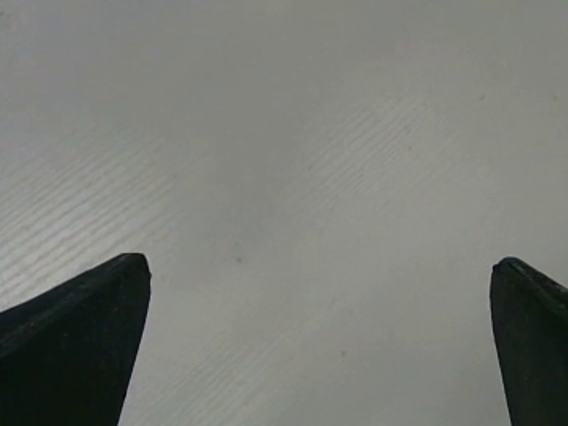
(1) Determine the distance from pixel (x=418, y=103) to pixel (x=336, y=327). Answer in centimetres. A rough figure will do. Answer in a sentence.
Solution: The direct distance between pixel (x=418, y=103) and pixel (x=336, y=327) works out to 12 cm.
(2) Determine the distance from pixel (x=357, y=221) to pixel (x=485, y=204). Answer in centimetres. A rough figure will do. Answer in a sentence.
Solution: The direct distance between pixel (x=357, y=221) and pixel (x=485, y=204) works out to 7 cm.
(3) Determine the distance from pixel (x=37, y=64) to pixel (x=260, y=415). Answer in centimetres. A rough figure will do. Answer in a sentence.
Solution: The direct distance between pixel (x=37, y=64) and pixel (x=260, y=415) works out to 20 cm.
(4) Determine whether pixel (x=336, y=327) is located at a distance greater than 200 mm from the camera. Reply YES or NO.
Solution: YES
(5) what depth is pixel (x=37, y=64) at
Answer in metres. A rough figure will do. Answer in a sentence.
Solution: From the viewpoint of this photo, pixel (x=37, y=64) is 0.31 m away.
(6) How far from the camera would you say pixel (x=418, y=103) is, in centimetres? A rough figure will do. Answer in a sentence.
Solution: In camera coordinates, pixel (x=418, y=103) has a depth of 33 cm.
